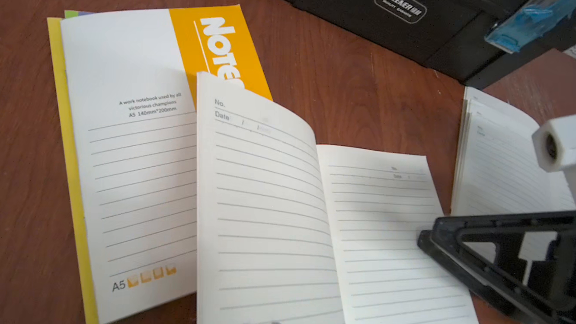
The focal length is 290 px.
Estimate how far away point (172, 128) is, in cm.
22.7
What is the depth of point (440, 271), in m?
0.270
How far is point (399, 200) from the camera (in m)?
0.286
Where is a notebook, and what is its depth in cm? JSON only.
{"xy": [128, 58], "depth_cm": 23.8}
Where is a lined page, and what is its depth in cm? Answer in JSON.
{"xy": [266, 256], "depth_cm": 16.9}
